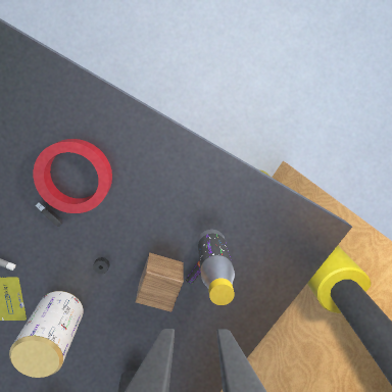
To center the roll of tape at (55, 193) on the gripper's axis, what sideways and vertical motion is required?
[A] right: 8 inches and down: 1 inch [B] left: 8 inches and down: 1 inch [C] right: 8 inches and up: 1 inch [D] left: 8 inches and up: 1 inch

D

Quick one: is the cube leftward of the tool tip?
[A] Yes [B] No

A

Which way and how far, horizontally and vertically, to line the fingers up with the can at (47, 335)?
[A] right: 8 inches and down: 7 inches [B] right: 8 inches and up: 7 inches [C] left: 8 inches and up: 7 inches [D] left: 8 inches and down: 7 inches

D

